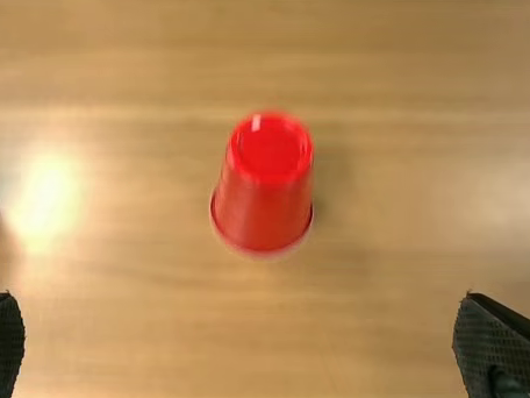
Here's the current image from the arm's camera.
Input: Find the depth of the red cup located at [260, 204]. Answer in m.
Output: That's 0.337 meters.
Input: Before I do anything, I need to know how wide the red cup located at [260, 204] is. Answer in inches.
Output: About 2.8 inches across.
